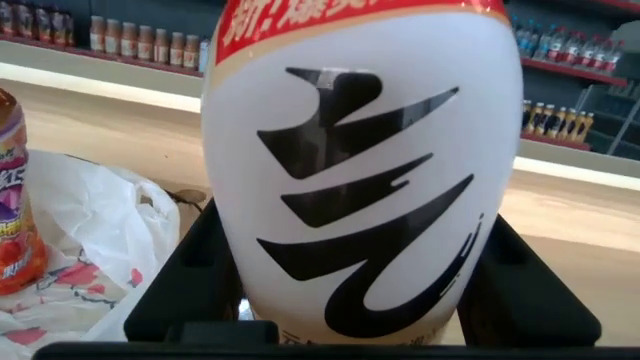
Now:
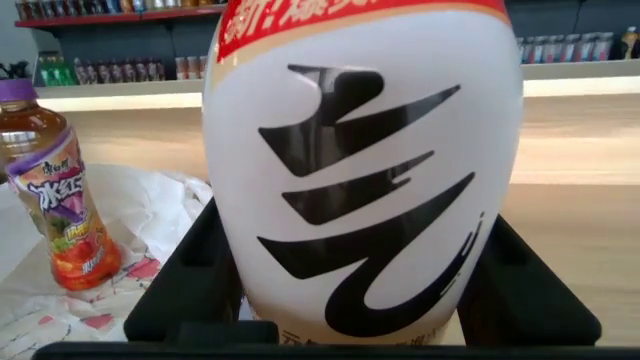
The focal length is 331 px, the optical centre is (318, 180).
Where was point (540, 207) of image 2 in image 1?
hidden
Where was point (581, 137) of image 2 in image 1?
hidden
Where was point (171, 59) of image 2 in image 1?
[85, 15]
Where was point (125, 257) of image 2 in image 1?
[54, 260]
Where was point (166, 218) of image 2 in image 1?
[109, 219]
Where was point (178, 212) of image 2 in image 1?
[125, 214]
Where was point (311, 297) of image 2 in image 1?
moved
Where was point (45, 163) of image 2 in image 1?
out of view
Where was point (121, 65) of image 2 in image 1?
[13, 4]
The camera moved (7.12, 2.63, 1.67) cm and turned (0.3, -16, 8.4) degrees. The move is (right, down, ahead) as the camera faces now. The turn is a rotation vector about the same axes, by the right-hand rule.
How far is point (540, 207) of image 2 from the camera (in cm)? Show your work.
Match in image 1: hidden, so can't triangulate
Depth by eye ≈ 44.7 cm
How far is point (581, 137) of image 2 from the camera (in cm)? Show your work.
Match in image 1: hidden, so can't triangulate
Depth by eye ≈ 45.1 cm
